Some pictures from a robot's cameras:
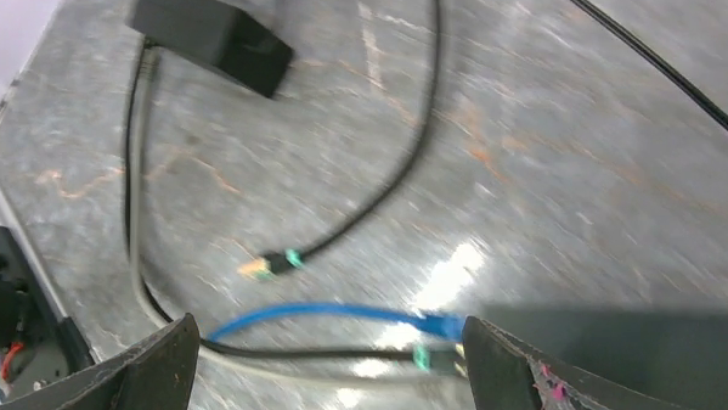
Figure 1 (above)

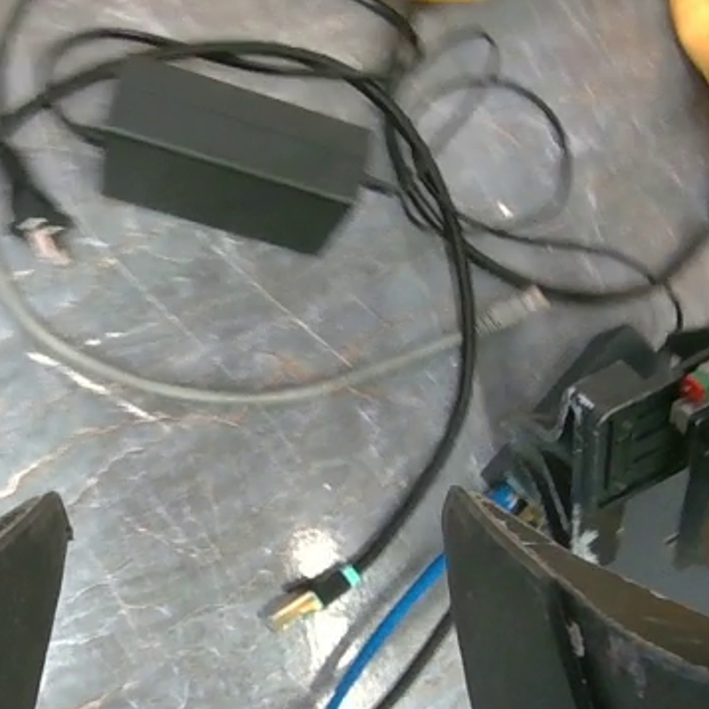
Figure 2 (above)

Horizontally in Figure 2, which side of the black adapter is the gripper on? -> right
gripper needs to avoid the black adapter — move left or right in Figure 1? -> right
